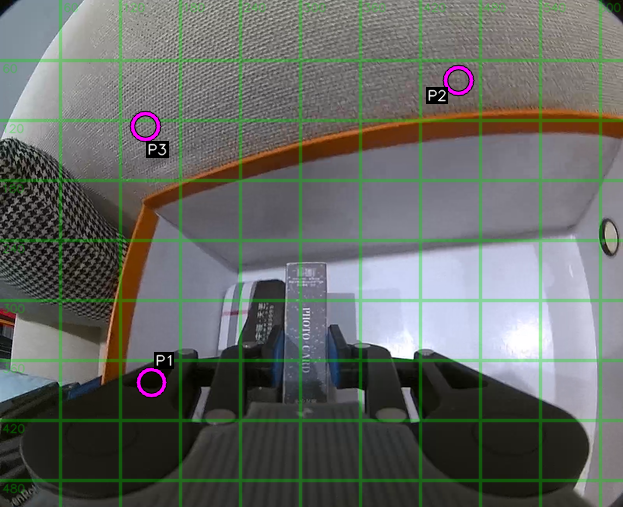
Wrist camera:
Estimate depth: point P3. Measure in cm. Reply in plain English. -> I'd estimate 15.2cm.
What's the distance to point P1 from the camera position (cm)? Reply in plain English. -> 6.6cm, roughly.
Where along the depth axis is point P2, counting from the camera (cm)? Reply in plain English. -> 11.1cm, roughly.
